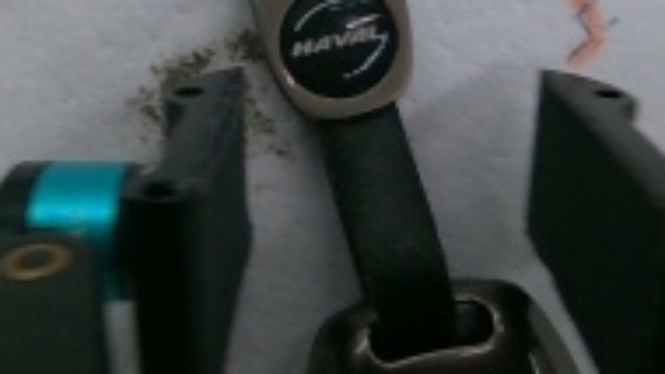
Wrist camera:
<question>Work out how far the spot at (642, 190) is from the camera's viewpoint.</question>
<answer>7.1 cm</answer>
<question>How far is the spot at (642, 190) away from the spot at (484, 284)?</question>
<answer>3.4 cm</answer>
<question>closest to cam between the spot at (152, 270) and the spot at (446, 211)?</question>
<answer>the spot at (152, 270)</answer>
